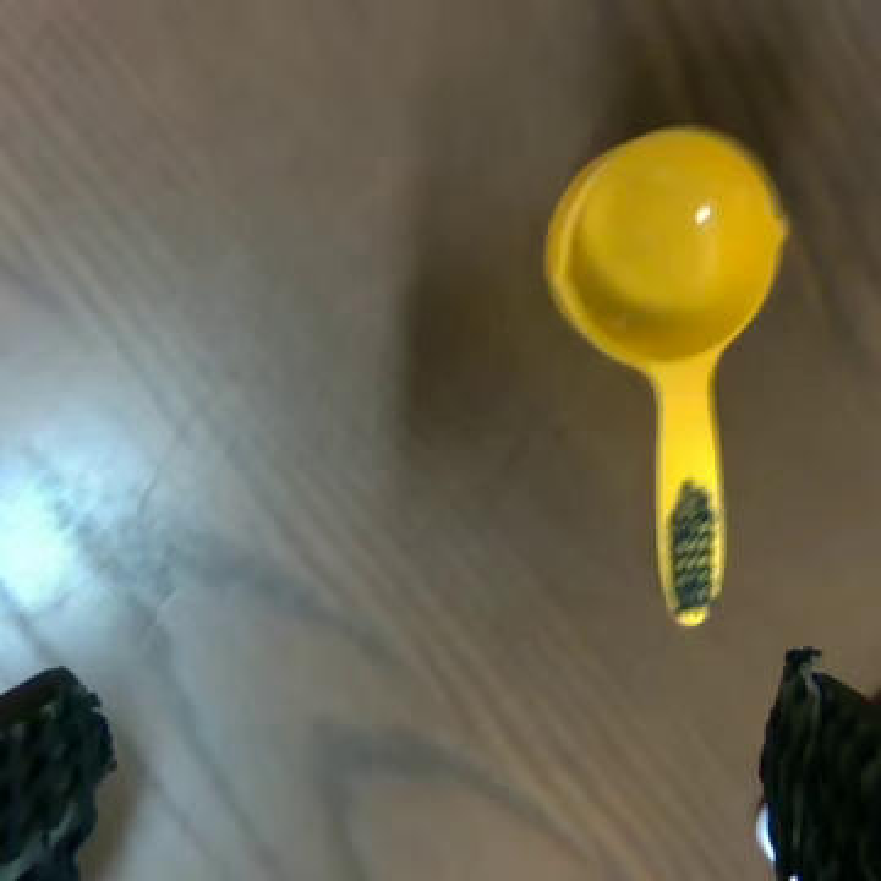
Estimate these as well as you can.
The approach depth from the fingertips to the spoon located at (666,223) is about 0.17 m.
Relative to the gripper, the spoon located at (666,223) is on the right.
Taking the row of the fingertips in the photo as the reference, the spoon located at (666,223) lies above it.
